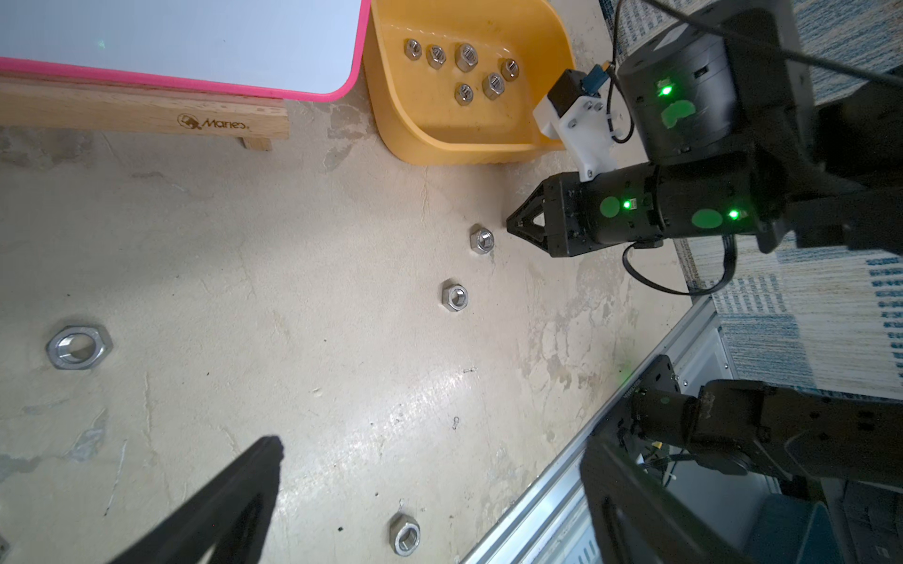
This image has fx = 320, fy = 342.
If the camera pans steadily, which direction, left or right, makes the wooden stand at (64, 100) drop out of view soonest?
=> right
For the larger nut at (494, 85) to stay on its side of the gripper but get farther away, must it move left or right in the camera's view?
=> right
